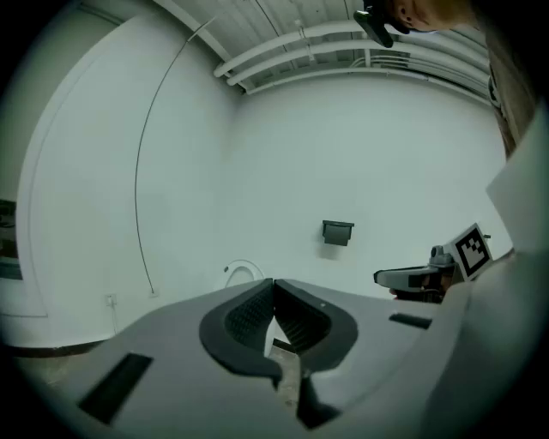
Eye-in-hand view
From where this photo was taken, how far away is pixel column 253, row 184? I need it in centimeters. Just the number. 109.5
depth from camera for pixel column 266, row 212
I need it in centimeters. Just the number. 101.3
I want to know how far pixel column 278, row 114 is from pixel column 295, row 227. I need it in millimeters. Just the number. 1116
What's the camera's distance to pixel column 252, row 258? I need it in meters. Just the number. 1.019
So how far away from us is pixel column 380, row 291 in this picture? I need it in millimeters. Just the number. 613
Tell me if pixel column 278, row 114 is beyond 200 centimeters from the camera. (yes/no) no
